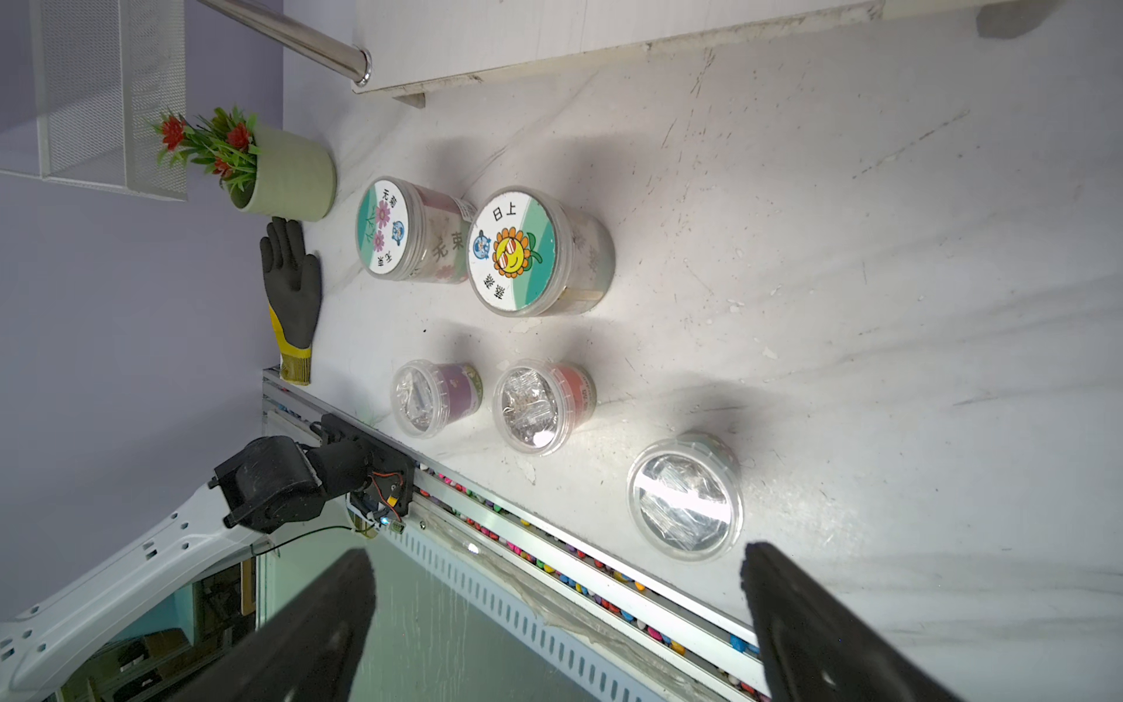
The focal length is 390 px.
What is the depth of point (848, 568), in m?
0.249
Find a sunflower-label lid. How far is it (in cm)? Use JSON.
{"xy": [512, 252], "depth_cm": 26.9}
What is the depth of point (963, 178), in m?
0.210
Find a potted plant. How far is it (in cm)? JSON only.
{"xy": [275, 171], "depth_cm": 46.2}
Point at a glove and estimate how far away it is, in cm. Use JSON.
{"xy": [290, 269], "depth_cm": 57.6}
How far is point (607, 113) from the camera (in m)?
0.317
